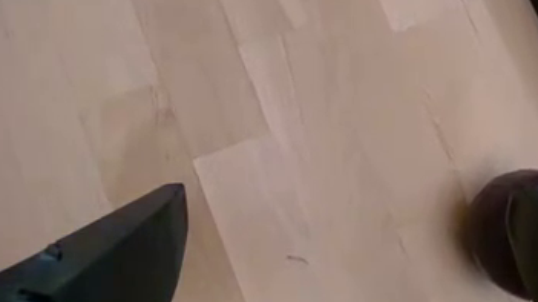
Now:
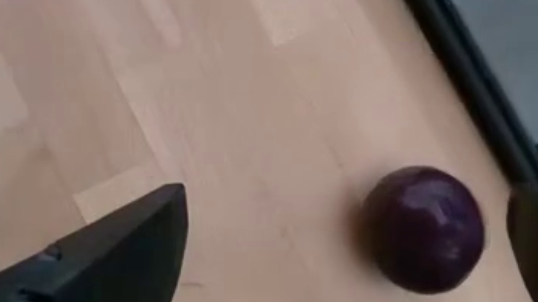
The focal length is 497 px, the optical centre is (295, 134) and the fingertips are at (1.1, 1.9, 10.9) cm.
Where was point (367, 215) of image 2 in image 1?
[474, 214]
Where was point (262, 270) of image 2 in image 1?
[363, 255]
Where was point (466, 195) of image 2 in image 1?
out of view
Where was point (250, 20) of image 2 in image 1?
[372, 4]
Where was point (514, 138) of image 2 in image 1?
out of view
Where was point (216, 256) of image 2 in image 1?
[320, 236]
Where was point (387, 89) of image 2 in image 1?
[504, 86]
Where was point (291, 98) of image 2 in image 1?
[406, 86]
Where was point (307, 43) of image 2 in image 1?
[426, 31]
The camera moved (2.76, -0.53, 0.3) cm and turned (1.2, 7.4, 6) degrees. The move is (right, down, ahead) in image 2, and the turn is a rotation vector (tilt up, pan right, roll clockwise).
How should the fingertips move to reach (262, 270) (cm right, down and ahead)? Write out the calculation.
Match in image 1: (363, 255)
Lens distortion: small
Corrected for the turn = (363, 255) rotated by (-1.2, -7.4, -6) degrees = (311, 260)
Parallax in x = 311 - 262 = 49 px
Pixels from centre = 311 - 295 = 16 px
Depth = (focal length * move right - pixels from centre * move ahead) / parallax = (497 * 2.76 - 16 * 0.3) / 49 = (1371.72 - 4.8) / 49 = 1366.92 / 49 = 27.9 cm
Right of the camera = (x - centre x) * depth / focal length = (262 - 295) * 27.9 / 497 = -1.9 cm
Down from the camera = (y - centre y) * depth / focal length = (270 - 134) * 27.9 / 497 = 7.6 cm
Offset = (right, down, depth) - fingertips = (-1.9, 7.6, 27.9) - (1.1, 1.9, 10.9) = (-3.0, 5.7, 17.0) cm
Would closing now pinch that exact spot? no
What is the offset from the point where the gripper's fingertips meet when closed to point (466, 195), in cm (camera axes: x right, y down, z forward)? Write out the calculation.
Match in image 1: out of view, so can't triangulate
Estimated depth: about 26.9 cm
Right of the camera = (x - centre x) * depth / focal length = (466 - 295) * 26.9 / 497 = 9.3 cm
Down from the camera = (y - centre y) * depth / focal length = (195 - 134) * 26.9 / 497 = 3.3 cm
Offset = (right, down, depth) - fingertips = (9.3, 3.3, 26.9) - (1.1, 1.9, 10.9) = (8.2, 1.4, 16.0) cm
Would closing now pinch that exact spot? no
